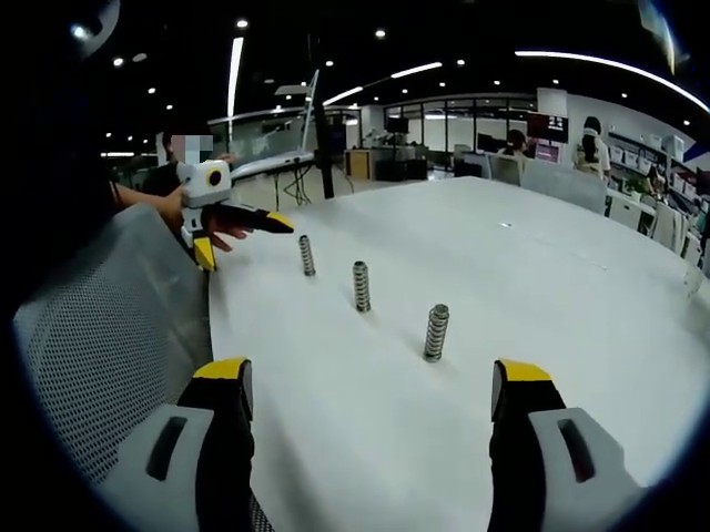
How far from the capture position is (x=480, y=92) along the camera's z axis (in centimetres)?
385.6

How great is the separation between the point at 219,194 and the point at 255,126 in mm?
5840

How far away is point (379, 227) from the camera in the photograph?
497 mm

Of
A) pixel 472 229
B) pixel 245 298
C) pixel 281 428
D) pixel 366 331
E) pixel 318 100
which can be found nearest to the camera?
pixel 281 428

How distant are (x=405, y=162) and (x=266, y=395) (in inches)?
188.78

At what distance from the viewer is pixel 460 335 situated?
0.692 feet

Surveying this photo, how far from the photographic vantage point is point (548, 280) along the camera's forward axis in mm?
268

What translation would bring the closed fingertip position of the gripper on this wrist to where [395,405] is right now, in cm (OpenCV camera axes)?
(2.1, 4.6, 2.9)

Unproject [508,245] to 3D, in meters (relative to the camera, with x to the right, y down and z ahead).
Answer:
(0.274, -0.034, 0.382)

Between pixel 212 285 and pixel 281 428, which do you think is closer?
pixel 281 428

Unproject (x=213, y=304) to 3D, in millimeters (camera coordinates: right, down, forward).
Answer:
(-222, 60, 295)

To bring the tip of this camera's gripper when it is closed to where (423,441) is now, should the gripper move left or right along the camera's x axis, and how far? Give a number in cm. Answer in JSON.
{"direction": "right", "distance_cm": 3.7}

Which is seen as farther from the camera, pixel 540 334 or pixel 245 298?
pixel 245 298

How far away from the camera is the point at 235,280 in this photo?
1.136 ft

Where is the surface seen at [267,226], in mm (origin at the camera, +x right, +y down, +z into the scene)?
(-143, -56, 331)

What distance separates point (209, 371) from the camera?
67 millimetres

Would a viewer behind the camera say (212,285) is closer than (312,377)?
No

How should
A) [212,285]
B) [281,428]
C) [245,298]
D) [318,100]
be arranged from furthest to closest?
1. [318,100]
2. [212,285]
3. [245,298]
4. [281,428]

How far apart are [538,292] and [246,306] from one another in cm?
39.4

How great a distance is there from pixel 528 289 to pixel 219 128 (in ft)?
21.335

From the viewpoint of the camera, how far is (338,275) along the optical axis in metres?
0.334

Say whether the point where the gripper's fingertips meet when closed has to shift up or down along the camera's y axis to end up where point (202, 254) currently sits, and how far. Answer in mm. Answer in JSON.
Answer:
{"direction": "up", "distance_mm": 73}

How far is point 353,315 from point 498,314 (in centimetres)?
16.5

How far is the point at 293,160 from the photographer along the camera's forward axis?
551 mm

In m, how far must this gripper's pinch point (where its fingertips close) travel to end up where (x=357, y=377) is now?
0.067

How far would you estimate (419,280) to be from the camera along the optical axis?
11.98 inches

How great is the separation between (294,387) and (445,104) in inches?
247.74
